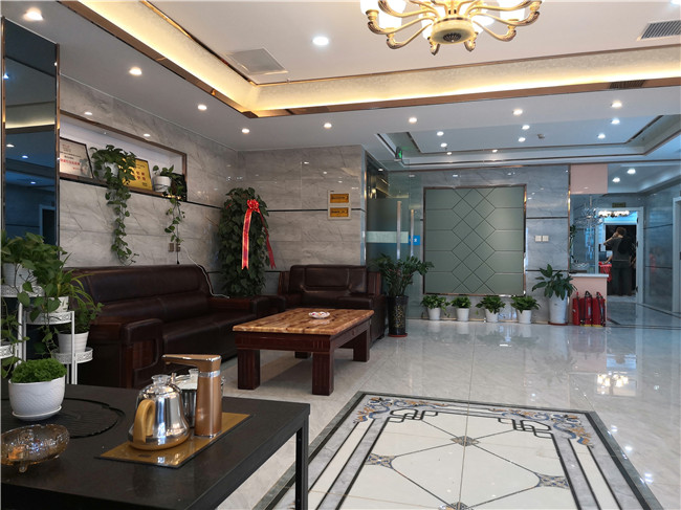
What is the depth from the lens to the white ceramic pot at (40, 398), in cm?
139.0
